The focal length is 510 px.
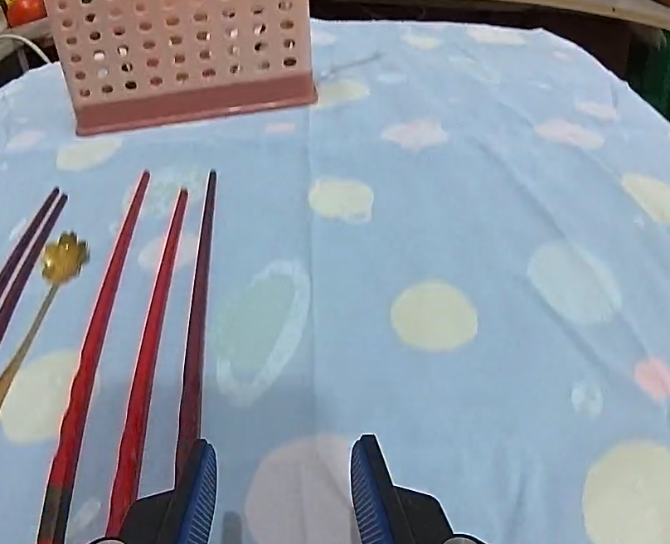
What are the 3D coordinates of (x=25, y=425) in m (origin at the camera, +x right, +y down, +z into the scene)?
(-0.119, 0.057, 0.166)

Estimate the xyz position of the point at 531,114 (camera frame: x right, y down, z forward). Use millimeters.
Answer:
(142, -115, 340)

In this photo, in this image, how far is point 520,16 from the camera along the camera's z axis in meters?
0.673

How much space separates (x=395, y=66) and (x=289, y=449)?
0.349 m

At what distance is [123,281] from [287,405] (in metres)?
0.104

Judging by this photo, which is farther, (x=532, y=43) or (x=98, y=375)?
(x=532, y=43)

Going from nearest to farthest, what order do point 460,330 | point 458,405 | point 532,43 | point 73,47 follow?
point 458,405, point 460,330, point 73,47, point 532,43

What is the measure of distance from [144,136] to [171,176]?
0.065 m

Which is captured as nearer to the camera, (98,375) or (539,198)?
(98,375)

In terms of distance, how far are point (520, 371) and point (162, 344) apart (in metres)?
0.138

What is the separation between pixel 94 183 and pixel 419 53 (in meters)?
0.308

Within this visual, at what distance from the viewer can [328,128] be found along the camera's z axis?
0.321 meters

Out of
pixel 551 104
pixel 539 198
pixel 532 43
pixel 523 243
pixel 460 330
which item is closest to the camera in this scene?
pixel 460 330

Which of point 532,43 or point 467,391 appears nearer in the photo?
point 467,391

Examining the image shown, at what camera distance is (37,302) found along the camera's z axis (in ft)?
0.712

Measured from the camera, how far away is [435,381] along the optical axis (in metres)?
0.177

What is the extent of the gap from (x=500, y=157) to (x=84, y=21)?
28.7 cm

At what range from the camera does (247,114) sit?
346 mm

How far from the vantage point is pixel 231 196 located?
0.267 metres

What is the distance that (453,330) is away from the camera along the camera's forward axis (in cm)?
19.4

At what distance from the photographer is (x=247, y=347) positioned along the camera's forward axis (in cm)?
19.3

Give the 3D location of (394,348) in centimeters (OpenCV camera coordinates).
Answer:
(2.2, 2.8, 18.9)

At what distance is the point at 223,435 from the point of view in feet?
0.538
